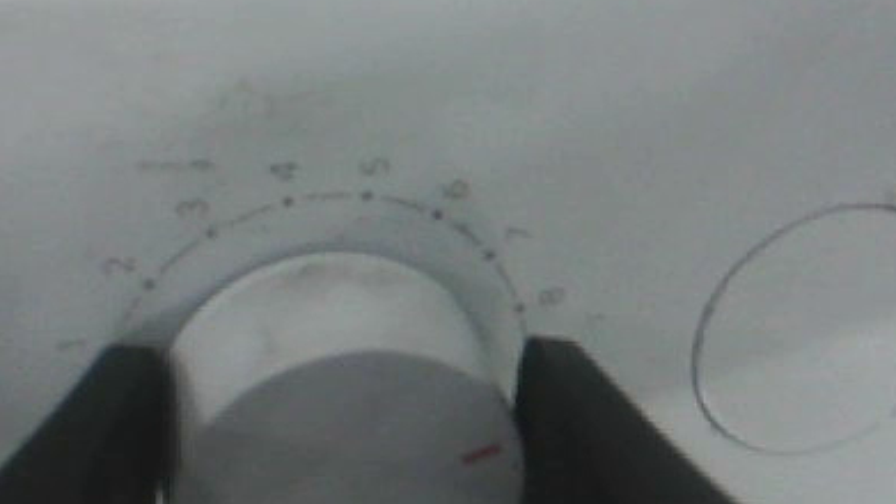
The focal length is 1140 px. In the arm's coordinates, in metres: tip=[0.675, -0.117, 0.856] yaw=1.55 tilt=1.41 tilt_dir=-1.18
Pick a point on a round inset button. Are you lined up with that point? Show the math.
Round inset button: at (830, 333)
Where the gripper would land if it went straight down: (327, 435)
Gap right in the image ≈ -0.009 m, ignoring height (the point only appears right of the landing spot because of the viewpoint)
Gap up in the image ≈ -0.010 m, ignoring height (the point only appears above the landing spot because of the viewpoint)
Image right, in the arm's axes = (cos(yaw), sin(yaw)) = (cos(1.55), sin(1.55)) = (0.021, 1.000)
Image up, in the arm's axes = (-sin(yaw), cos(yaw)) = (-1.000, 0.021)
Move = gap right × image right + gap up × image up = -0.009 × (0.021, 1.000) + (-0.010) × (-1.000, 0.021) = (0.010, -0.009) m
Target = tip + move = (0.675, -0.117) + (0.010, -0.009) = (0.685, -0.126) m
Distance to move = √(0.010² + (-0.009)²) = 0.013 m
Lined up (within 0.02 m)? 0.013 < 0.02, so yes
